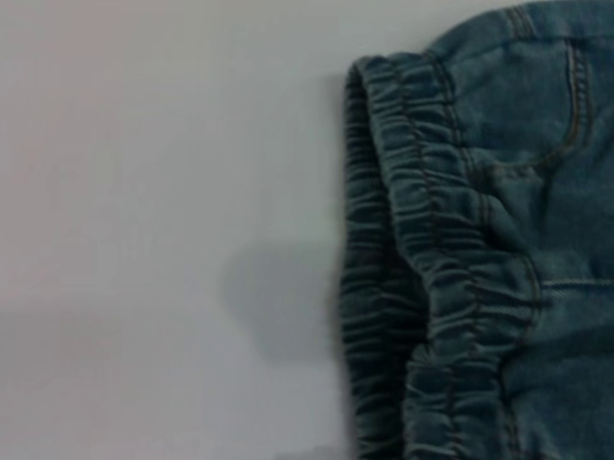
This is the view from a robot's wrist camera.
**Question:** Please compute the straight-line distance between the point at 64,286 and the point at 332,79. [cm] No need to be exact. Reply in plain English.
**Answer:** Between the point at 64,286 and the point at 332,79, the distance is 21 cm.

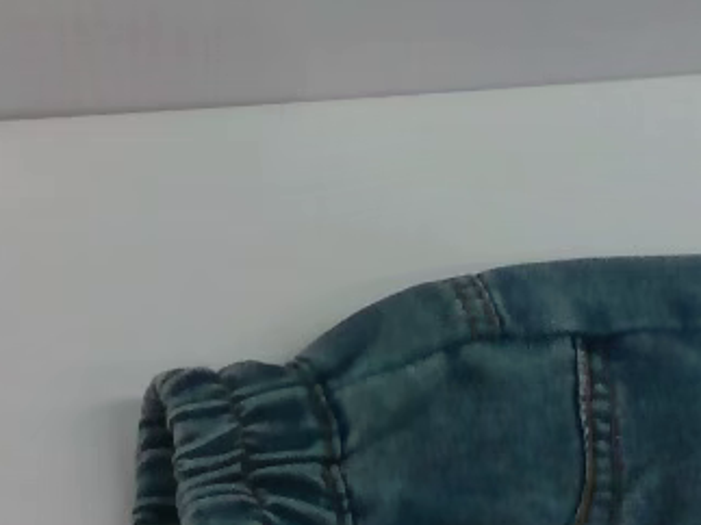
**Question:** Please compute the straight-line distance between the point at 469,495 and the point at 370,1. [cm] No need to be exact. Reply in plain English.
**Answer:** Between the point at 469,495 and the point at 370,1, the distance is 18 cm.

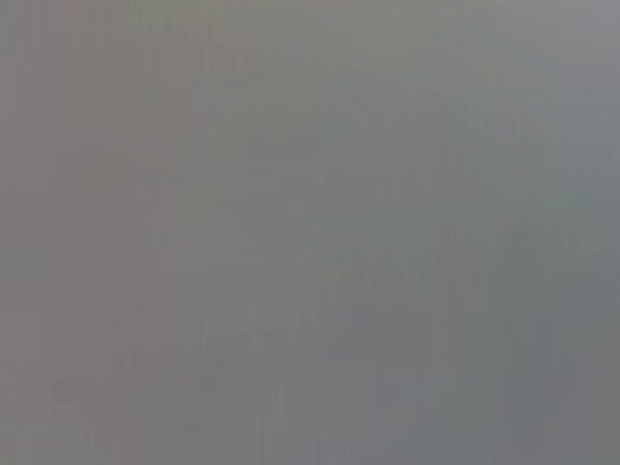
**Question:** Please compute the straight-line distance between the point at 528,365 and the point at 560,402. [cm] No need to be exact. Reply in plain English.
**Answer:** Between the point at 528,365 and the point at 560,402, the distance is 4 cm.

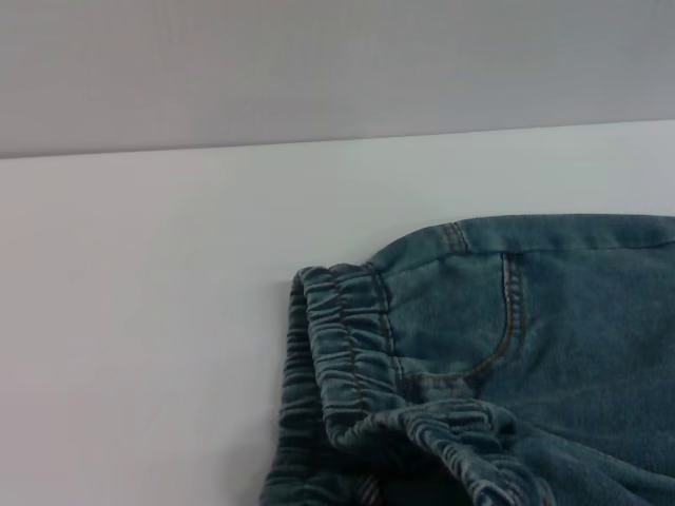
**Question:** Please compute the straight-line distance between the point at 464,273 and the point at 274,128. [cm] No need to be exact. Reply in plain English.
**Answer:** Between the point at 464,273 and the point at 274,128, the distance is 18 cm.

